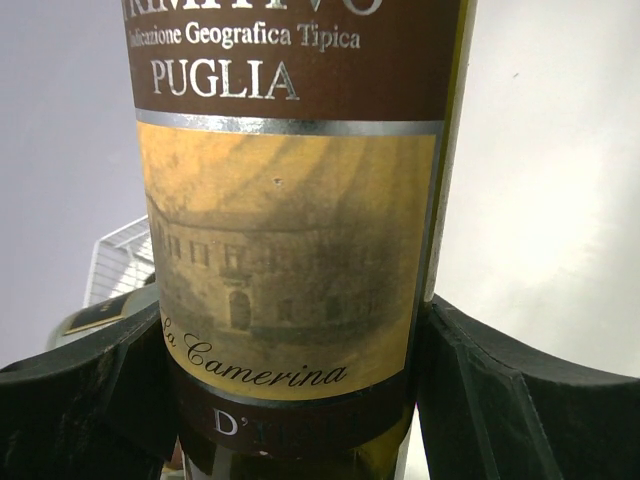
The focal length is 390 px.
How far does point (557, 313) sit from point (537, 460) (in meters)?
0.332

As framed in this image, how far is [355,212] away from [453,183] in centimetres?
40.7

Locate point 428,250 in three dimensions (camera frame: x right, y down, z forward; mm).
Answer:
(24, 1, 89)

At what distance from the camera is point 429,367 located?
0.115 meters

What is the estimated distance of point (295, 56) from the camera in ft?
0.199

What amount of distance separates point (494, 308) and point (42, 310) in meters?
0.662

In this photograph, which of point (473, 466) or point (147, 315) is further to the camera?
point (147, 315)

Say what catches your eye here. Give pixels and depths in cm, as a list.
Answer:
- label (285,260): 7.3 cm

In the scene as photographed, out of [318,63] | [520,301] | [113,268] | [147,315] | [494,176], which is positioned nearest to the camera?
[318,63]

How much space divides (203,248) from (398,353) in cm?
5.1

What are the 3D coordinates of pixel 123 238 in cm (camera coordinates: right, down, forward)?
(-24.9, -0.8, 48.7)

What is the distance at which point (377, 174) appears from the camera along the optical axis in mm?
71

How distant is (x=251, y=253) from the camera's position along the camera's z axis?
72 millimetres

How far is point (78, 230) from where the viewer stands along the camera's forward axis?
2.021ft

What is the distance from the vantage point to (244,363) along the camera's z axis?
0.081m

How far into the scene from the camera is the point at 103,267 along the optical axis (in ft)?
1.578

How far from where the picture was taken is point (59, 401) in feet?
0.218

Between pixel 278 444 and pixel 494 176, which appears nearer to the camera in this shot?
pixel 278 444
